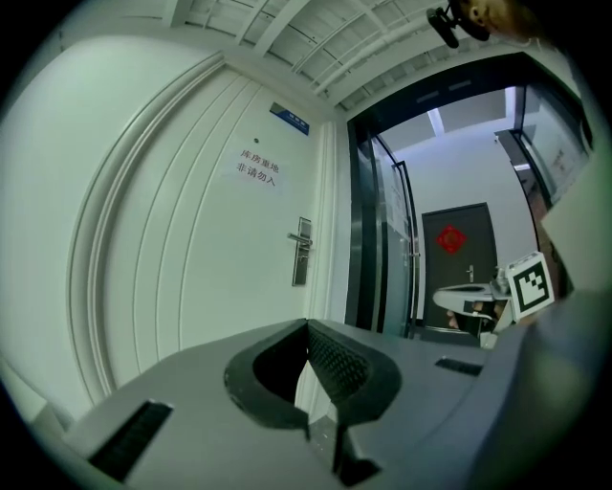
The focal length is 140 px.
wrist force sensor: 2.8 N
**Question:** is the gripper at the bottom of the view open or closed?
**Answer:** it looks closed, with the finger tips touching.

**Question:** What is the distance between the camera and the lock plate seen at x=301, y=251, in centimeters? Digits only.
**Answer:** 70.9

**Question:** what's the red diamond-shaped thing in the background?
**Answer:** it's a red decoration hung on a dark door.

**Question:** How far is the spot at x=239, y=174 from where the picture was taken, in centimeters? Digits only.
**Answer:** 55.5

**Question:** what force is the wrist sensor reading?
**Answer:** the wrist force sensor reads 2.8 N.

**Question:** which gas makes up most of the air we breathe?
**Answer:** nitrogen

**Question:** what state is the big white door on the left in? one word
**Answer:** shut

